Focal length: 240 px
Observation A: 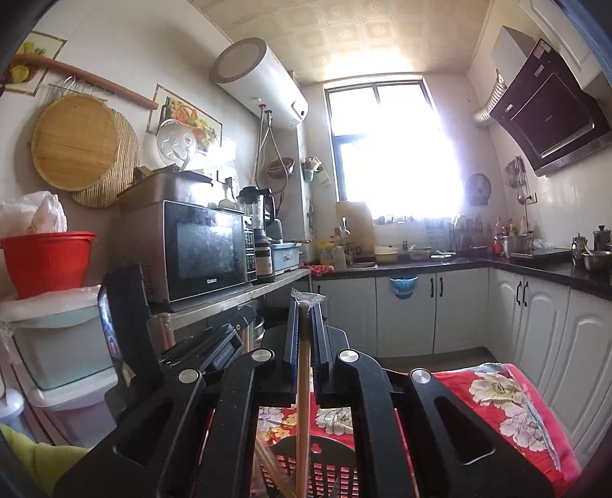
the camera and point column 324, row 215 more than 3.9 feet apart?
Yes
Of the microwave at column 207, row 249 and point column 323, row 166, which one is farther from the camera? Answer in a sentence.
Between point column 323, row 166 and the microwave at column 207, row 249, the greater distance from the camera belongs to point column 323, row 166.
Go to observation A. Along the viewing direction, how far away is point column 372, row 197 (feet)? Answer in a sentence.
Point column 372, row 197 has a depth from the camera of 6.8 feet.
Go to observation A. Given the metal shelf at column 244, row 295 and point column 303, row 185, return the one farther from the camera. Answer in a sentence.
Comparing point column 303, row 185 and the metal shelf at column 244, row 295, the more distant object is point column 303, row 185.
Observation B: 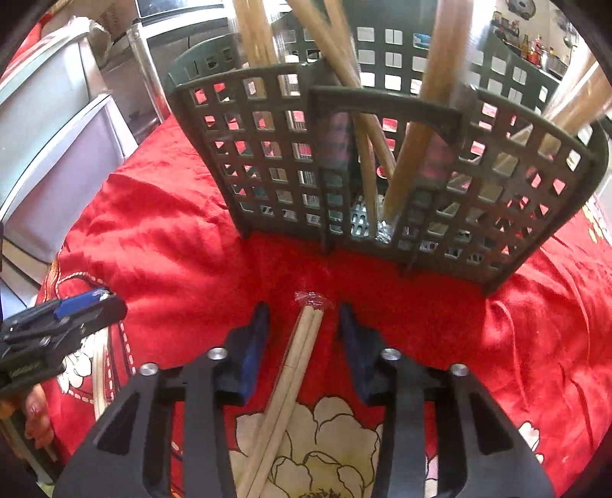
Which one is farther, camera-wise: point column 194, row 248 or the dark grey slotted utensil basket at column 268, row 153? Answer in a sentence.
When point column 194, row 248 and the dark grey slotted utensil basket at column 268, row 153 are compared by camera distance, the farther is point column 194, row 248.
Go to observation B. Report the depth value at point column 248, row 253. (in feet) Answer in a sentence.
The depth of point column 248, row 253 is 0.5 feet.
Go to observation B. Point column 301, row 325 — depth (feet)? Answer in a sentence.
In camera coordinates, point column 301, row 325 has a depth of 0.4 feet.
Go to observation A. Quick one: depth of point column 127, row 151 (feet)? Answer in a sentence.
Point column 127, row 151 sits 2.1 feet from the camera.
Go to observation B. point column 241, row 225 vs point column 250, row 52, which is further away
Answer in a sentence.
Between point column 241, row 225 and point column 250, row 52, the greater distance from the camera belongs to point column 241, row 225.
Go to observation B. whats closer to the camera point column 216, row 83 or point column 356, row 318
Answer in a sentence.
When point column 216, row 83 and point column 356, row 318 are compared by distance to the camera, the closer is point column 216, row 83.
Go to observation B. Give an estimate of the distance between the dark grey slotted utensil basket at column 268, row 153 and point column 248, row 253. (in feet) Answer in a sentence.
distance from the dark grey slotted utensil basket at column 268, row 153 to point column 248, row 253 is roughly 0.2 feet
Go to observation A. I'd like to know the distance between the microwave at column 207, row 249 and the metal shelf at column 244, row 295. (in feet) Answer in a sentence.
From the microwave at column 207, row 249 to the metal shelf at column 244, row 295 it is 0.7 feet.
